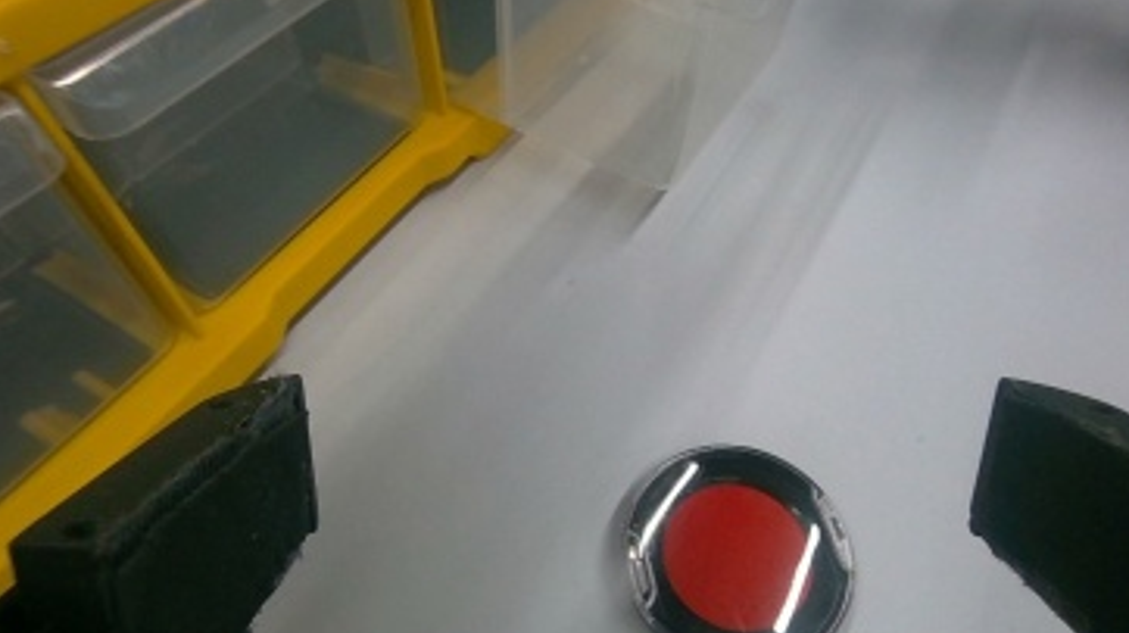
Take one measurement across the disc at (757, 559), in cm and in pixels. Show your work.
Real size ≈ 6.1 cm
Edges: (628, 559), (849, 559)
Size in pixels = 849 − 628 = 221 px
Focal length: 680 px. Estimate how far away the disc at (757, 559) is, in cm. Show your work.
Depth = focal length × real size / size in pixels = 680 × 6.1 / 221 = 18.8 cm
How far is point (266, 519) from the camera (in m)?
0.075
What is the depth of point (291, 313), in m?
0.218
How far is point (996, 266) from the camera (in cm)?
25.8
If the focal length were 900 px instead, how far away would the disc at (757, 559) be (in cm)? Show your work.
Depth = focal length × real size / size in pixels = 900 × 6.1 / 221 = 24.8 cm
